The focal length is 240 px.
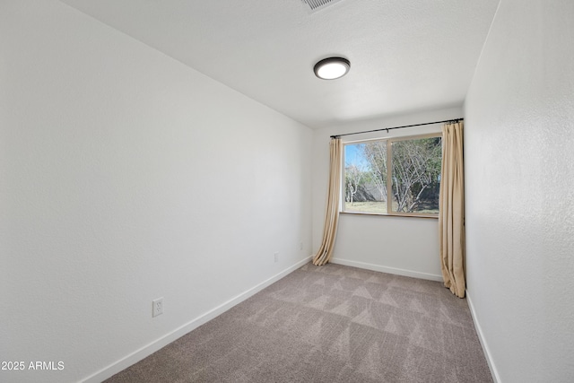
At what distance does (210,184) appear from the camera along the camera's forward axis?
2365 millimetres

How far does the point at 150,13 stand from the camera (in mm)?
1518

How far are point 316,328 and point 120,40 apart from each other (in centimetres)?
277

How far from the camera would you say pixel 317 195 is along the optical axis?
14.0 feet

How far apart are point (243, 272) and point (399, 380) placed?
5.69 ft

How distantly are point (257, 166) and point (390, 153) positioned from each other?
213cm

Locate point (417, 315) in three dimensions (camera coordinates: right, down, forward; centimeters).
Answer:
(131, 124, 241)

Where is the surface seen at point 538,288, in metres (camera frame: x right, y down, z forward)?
(0.99, 0.38, 0.94)

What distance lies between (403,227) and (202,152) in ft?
9.74

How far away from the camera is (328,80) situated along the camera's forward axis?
7.86 feet

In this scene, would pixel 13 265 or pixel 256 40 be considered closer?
pixel 13 265

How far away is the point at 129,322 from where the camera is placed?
1.72 meters

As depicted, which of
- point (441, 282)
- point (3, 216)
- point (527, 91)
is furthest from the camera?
point (441, 282)

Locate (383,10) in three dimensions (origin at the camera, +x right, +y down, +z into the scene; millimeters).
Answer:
(595, -1118, 1480)

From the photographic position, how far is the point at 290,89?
262cm

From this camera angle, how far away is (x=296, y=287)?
10.1 ft

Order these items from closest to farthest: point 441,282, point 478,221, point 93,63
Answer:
point 93,63 < point 478,221 < point 441,282

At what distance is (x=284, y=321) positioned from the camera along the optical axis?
90.3 inches

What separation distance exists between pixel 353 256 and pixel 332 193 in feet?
3.55

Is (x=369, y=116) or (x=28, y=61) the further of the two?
(x=369, y=116)

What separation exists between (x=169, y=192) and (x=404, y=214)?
320cm

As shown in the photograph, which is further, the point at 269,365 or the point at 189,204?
the point at 189,204

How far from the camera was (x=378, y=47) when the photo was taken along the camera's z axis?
1847 mm
